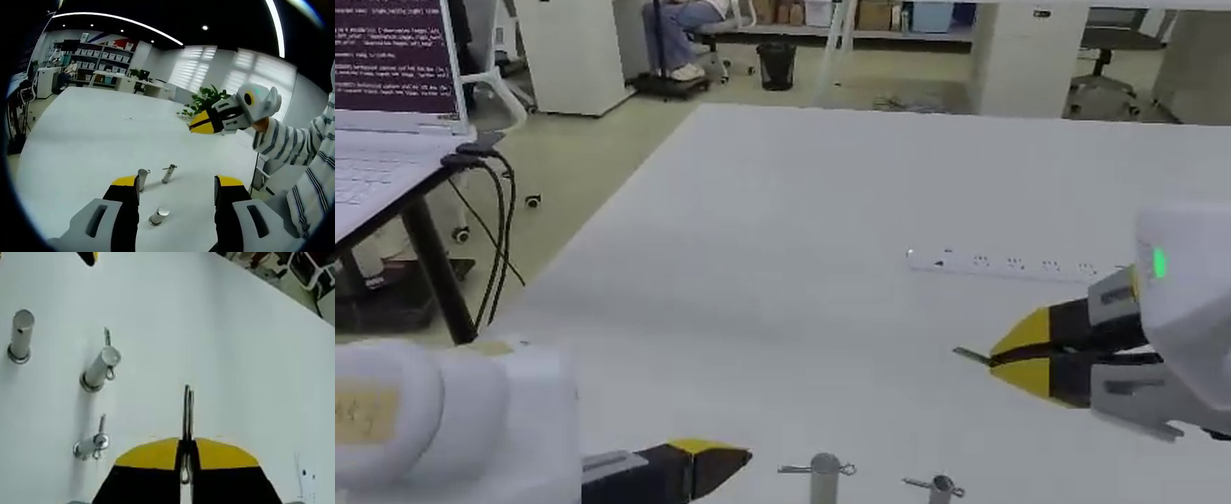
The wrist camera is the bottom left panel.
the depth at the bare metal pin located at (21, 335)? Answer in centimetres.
20.8 cm
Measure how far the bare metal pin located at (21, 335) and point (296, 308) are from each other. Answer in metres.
0.716 m
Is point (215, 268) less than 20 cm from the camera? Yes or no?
no
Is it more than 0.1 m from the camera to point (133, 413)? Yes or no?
yes
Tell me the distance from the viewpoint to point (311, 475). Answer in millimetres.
423 mm
